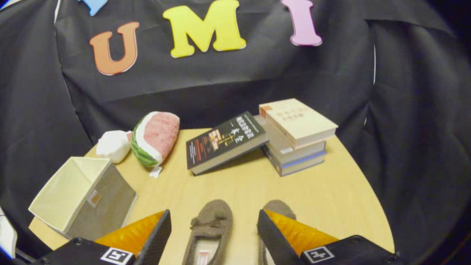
physical length of the dark book located at <225, 141>	26.5 cm.
camera range to the watermelon-slice cushion located at <155, 137>	58.9 cm.
the dark book located at <225, 141> vs the storage box located at <84, 197> nearer	The storage box.
camera-to-wooden table located at <336, 192> distance	37.2 cm.
